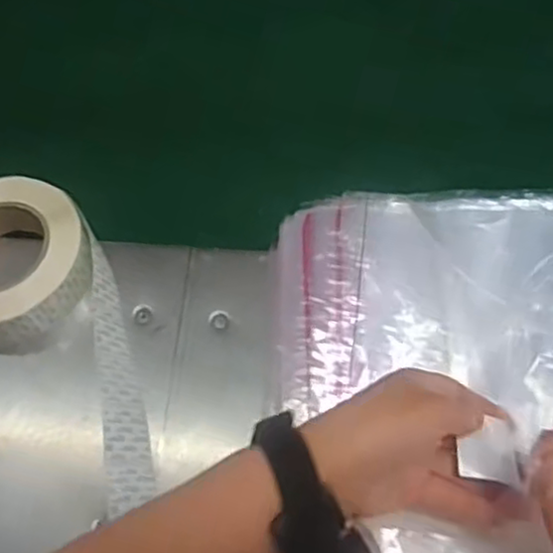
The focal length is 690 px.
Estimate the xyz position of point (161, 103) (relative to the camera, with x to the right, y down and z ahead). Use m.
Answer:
(-0.160, -0.240, 0.930)

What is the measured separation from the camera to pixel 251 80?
0.917 m

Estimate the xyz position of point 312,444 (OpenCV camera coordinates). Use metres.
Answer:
(0.017, 0.081, 0.361)

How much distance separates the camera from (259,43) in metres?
0.896

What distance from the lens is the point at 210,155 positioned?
95.2 cm

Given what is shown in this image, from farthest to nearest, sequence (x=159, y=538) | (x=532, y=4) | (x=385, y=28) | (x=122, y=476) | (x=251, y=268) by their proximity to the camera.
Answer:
(x=385, y=28), (x=532, y=4), (x=251, y=268), (x=122, y=476), (x=159, y=538)

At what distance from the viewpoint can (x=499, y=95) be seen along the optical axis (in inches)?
32.58

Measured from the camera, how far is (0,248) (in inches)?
22.87

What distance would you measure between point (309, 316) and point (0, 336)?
235 millimetres

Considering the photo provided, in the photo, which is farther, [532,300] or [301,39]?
[301,39]

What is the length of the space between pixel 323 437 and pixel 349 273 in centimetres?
16.3

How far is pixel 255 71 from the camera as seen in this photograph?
2.991ft

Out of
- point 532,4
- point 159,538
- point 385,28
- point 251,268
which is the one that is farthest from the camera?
point 385,28

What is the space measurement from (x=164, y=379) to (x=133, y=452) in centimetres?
5.9

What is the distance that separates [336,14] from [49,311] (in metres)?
0.561

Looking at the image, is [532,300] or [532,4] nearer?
[532,300]

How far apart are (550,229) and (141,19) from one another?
61.9 cm

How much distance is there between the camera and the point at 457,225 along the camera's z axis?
504 mm

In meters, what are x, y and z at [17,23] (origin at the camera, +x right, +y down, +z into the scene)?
(-0.356, -0.346, 0.892)

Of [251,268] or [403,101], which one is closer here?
[251,268]

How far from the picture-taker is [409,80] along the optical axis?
86.9 centimetres

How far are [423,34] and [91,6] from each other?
43.9cm

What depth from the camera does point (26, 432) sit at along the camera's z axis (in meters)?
0.506
